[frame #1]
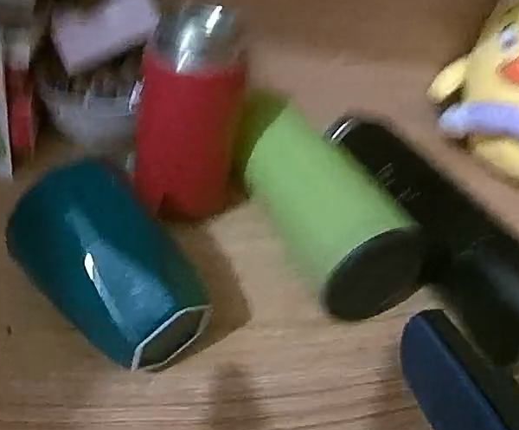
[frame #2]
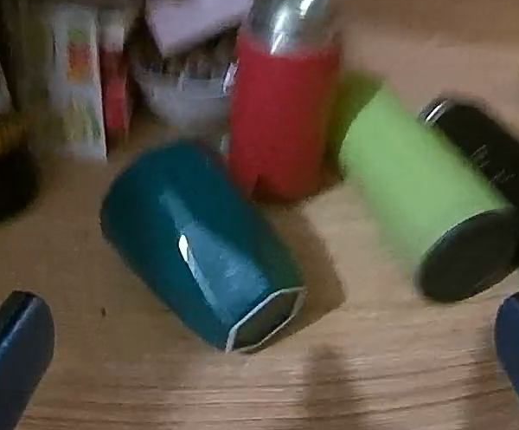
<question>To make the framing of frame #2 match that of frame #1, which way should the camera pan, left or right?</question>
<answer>right</answer>
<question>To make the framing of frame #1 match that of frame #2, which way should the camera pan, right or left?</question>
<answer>left</answer>
